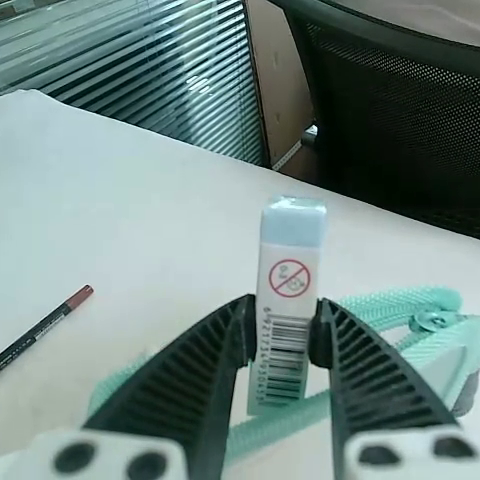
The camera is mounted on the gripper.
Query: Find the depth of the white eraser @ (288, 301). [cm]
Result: Roughly 13.2 centimetres.
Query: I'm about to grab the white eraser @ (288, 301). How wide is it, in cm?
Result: 1.7 centimetres, roughly.
